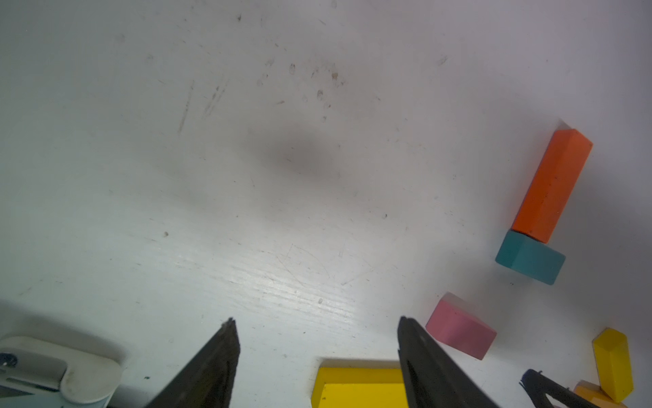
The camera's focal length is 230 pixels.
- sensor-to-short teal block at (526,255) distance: 19.5 centimetres
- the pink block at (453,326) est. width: 3.1 centimetres
